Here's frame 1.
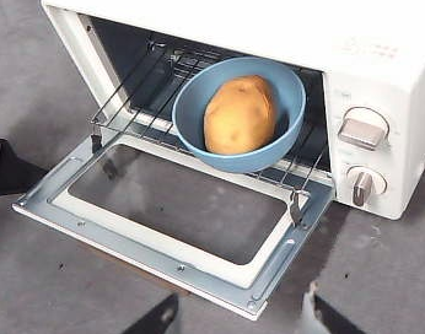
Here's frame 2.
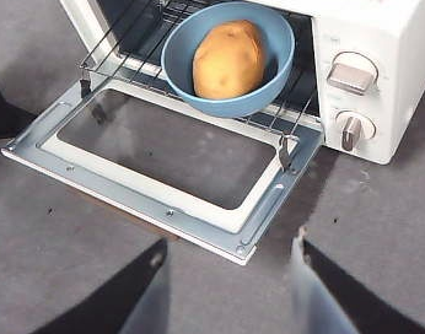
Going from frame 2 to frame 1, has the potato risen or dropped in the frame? Dropped.
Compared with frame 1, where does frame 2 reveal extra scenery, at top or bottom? Bottom.
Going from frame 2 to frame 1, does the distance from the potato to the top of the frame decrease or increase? Increase.
